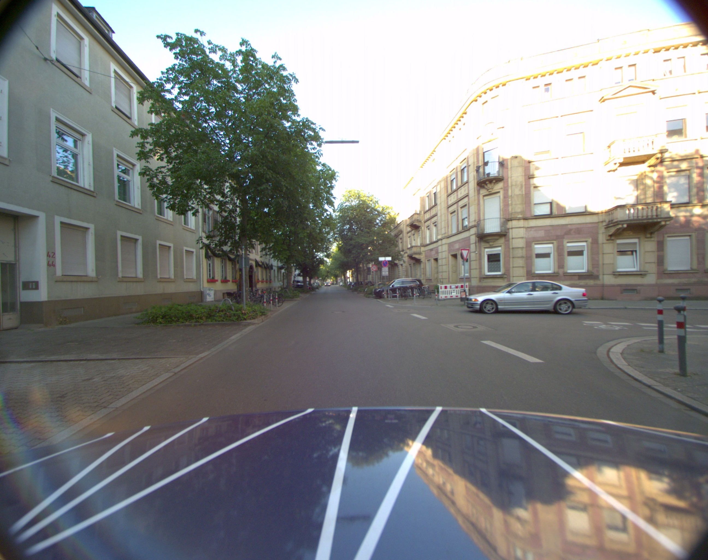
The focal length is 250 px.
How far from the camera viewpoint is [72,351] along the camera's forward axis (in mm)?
6263

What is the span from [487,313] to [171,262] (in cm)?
1735

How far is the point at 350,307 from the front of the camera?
15.6 m

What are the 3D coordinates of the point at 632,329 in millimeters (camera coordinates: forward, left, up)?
(7833, -8727, -1463)

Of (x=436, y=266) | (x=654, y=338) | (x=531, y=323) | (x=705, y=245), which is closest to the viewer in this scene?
(x=654, y=338)

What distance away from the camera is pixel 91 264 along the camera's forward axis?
993cm

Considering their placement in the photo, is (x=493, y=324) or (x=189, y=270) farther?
(x=189, y=270)

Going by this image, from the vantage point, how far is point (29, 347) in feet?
21.6

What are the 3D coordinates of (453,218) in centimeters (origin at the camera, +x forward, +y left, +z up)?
(2100, -832, 544)

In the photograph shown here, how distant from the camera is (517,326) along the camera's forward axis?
8.26 m

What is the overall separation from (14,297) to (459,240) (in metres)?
23.1

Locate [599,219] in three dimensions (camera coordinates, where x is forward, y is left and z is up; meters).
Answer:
(14.48, -14.19, 3.66)

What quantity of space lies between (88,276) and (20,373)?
6.64 m

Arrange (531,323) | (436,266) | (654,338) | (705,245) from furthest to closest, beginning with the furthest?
(436,266) > (705,245) > (531,323) > (654,338)

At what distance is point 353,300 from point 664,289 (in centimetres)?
1919

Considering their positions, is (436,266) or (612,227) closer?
(612,227)

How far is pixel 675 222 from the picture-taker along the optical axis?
13.6 metres

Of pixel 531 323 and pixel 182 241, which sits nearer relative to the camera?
pixel 531 323

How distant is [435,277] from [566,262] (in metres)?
11.2

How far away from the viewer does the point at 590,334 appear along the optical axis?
721 centimetres

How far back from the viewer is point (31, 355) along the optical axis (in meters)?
5.96

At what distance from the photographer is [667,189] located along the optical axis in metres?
13.7

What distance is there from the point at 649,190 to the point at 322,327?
62.7ft
